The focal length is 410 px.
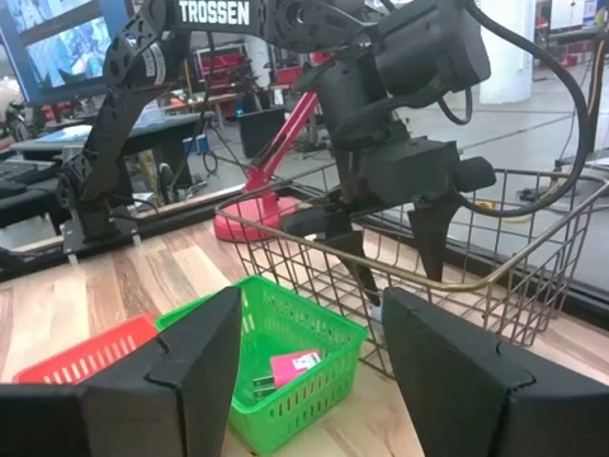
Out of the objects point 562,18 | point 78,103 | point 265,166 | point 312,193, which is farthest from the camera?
point 562,18

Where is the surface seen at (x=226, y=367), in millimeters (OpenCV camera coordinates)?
(-16, 29, 85)

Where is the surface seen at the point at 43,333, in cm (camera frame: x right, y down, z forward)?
(-30.7, 12.3, 46.0)

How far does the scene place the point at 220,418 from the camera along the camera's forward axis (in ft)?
0.271

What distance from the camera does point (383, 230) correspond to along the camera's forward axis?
0.587 metres

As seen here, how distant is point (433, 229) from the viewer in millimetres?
364

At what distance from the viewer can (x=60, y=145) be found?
1.104m

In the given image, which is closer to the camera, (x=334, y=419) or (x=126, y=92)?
(x=334, y=419)

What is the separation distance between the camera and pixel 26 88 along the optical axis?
1188mm

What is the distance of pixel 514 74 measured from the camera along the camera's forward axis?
4438 millimetres

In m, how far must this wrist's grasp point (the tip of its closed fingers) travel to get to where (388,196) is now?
0.221

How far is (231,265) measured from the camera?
1.858ft

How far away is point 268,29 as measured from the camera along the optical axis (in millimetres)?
347

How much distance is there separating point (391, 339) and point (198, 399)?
0.171ft

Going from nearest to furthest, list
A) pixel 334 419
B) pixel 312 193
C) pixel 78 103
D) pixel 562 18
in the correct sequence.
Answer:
1. pixel 334 419
2. pixel 312 193
3. pixel 78 103
4. pixel 562 18

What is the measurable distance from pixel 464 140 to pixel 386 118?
3952 millimetres

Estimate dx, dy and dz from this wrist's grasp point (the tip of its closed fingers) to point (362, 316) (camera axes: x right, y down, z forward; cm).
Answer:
(5.4, 6.7, 30.1)

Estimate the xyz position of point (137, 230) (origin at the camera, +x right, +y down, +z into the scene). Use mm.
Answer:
(-288, 3, 691)

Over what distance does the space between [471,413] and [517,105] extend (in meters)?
5.303

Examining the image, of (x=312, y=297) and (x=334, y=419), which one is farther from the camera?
(x=312, y=297)

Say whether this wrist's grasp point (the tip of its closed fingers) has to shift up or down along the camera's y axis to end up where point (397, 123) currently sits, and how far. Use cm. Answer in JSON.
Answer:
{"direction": "up", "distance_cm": 10.5}

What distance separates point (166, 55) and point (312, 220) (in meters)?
0.285

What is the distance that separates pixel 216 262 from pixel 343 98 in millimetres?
330

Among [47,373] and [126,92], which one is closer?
[47,373]

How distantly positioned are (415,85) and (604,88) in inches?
159.75

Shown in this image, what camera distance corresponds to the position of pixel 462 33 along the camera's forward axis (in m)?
0.297

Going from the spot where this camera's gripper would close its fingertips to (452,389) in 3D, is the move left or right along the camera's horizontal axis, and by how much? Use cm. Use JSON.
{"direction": "right", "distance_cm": 2.4}
